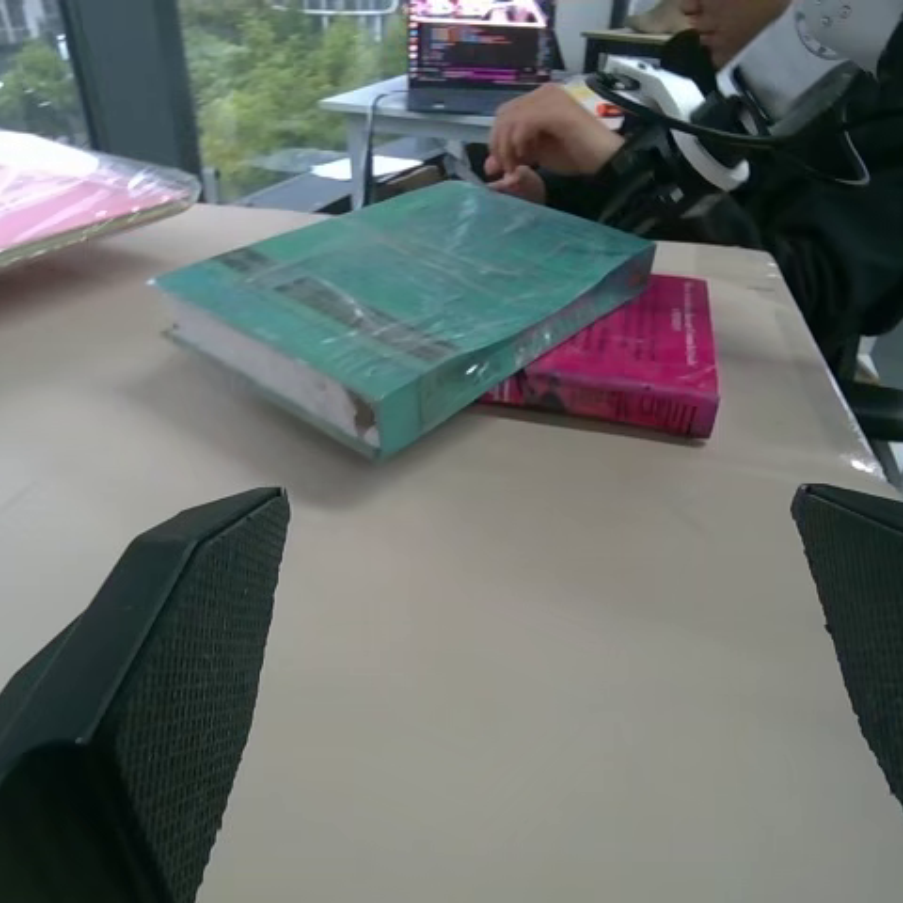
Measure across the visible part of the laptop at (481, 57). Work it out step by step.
Actual size ≈ 19.7 cm
Endpoints: (409, 57), (554, 57)
Size in the image = 554 − 409 = 145 px
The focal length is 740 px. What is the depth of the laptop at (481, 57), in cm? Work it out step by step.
Depth = focal length × actual size / size in the image = 740 × 19.7 / 145 = 100.5 cm
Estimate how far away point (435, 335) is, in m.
0.34
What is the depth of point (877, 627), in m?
0.08
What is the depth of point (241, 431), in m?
0.36
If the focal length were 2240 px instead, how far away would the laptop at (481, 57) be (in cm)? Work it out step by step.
Depth = focal length × actual size / size in the image = 2240 × 19.7 / 145 = 304.3 cm
